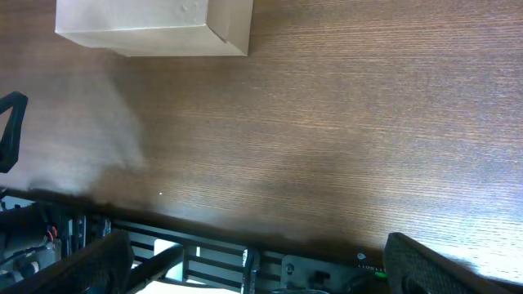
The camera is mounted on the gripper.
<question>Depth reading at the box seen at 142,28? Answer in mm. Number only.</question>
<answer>256</answer>
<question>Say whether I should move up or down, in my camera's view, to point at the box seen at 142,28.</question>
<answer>up</answer>
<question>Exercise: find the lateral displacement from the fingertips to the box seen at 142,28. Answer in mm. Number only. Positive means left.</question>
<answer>+115</answer>
